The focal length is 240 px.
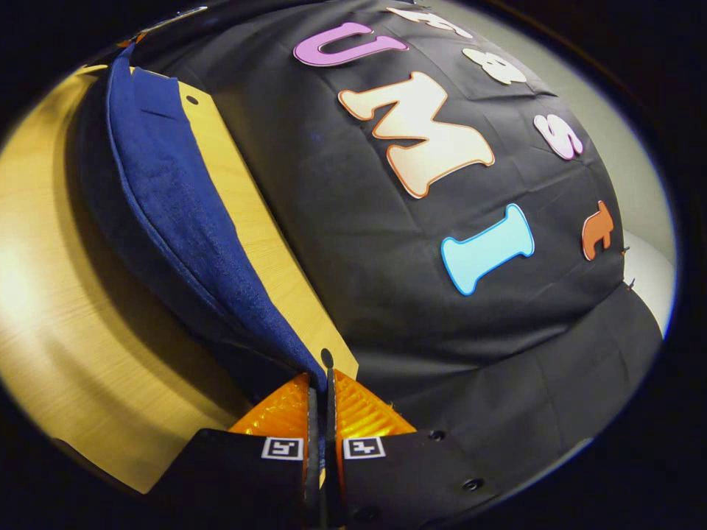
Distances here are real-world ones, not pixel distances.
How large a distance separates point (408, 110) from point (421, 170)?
180 millimetres

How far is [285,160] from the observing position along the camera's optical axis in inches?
20.63

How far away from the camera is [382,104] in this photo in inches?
17.30

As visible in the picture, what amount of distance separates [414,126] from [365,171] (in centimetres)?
18.0

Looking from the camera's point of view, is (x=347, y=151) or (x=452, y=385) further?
(x=452, y=385)

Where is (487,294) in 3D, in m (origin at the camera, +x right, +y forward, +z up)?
(0.365, 0.561, -0.087)

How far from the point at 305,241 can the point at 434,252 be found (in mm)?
320

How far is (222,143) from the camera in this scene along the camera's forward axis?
47.5 centimetres

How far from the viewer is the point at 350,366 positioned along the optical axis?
0.629 meters

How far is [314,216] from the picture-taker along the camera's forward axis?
55.7 centimetres

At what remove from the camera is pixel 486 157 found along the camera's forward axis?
0.455 m

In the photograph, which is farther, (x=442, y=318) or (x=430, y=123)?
(x=442, y=318)

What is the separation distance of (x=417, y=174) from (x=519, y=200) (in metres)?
0.290

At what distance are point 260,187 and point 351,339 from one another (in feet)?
1.854

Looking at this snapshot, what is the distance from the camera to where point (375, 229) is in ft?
1.773

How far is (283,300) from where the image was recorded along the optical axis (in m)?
0.482

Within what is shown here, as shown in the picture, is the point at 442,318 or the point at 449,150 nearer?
the point at 449,150

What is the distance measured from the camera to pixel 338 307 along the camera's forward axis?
2.085 feet

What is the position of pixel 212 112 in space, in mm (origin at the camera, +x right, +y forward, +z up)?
(-401, 467, 532)

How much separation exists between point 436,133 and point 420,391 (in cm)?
88.8

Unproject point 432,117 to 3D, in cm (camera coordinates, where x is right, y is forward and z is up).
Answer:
(20.4, 43.7, 40.0)
